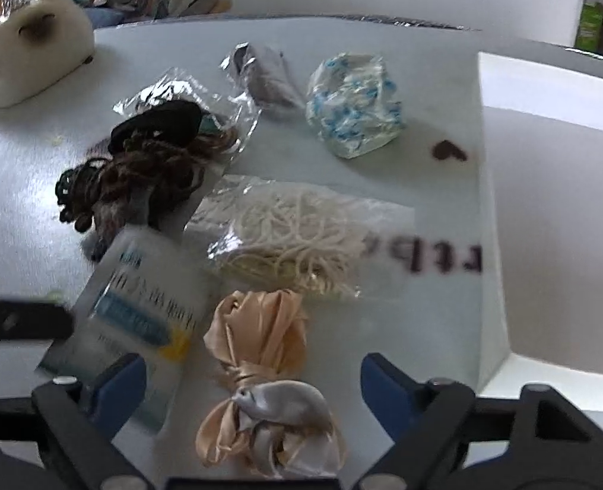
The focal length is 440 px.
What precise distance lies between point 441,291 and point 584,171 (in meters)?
0.179

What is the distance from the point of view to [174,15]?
1072 mm

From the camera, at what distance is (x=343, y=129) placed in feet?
1.004

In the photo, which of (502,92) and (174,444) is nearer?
(174,444)

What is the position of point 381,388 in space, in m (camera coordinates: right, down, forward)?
(0.023, 0.040, 0.117)

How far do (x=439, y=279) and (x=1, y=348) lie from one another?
11.16 inches

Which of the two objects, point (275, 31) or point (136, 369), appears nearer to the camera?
point (136, 369)

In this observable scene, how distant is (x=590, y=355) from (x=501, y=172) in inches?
5.95

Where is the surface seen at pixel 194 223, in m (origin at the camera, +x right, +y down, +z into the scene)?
(-0.063, -0.013, 0.258)

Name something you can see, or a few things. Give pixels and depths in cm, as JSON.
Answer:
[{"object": "packet", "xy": [135, 320], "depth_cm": 20.3}]

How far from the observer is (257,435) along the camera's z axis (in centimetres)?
17.3

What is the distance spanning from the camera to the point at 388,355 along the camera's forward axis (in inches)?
8.89

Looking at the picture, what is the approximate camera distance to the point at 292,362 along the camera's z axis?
0.210m

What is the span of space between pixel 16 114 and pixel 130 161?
30.6 centimetres

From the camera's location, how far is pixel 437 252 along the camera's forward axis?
26.7cm

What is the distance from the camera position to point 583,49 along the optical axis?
1.984 m

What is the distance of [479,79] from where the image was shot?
0.298m
